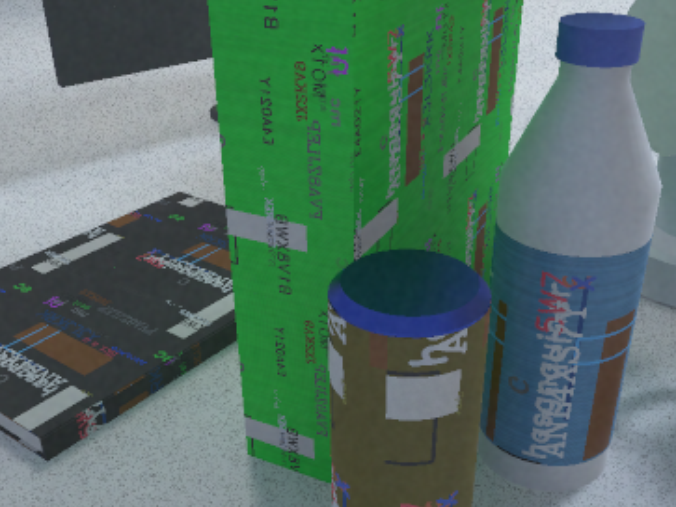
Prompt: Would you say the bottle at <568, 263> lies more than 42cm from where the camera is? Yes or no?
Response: no

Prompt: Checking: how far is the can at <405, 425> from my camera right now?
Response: It's 26.0cm away.

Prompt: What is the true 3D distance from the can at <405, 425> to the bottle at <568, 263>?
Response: I get 10.0cm.

